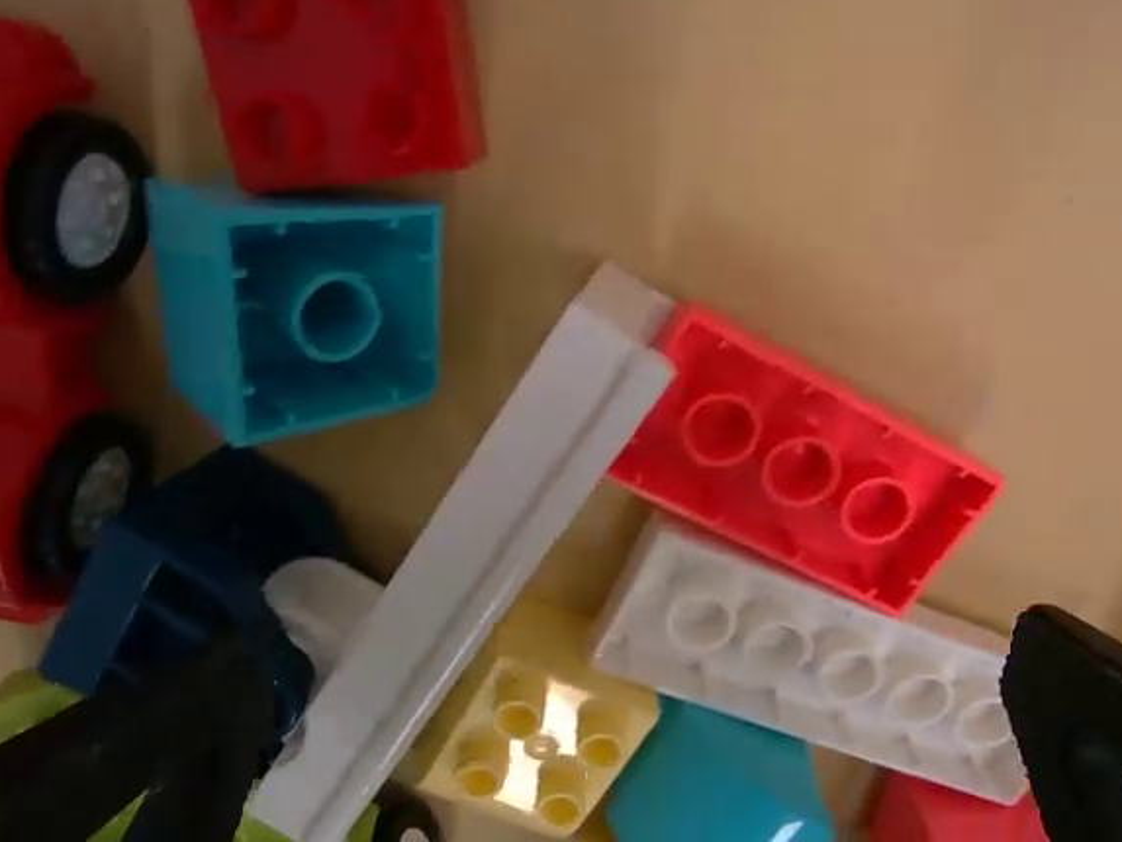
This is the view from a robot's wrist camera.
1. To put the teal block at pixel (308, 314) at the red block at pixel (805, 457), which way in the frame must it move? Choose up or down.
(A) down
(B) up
A
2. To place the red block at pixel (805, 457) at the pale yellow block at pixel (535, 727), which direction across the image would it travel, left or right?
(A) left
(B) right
A
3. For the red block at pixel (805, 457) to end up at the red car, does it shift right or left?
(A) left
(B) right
A
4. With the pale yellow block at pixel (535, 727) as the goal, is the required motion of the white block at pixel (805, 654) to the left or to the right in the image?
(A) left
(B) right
A
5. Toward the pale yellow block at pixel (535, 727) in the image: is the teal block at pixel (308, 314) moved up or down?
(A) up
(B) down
B
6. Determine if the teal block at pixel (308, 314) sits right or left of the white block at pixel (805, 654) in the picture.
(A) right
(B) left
B
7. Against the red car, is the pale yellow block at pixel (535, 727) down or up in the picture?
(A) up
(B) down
B
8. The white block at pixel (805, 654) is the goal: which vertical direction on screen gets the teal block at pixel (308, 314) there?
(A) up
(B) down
B
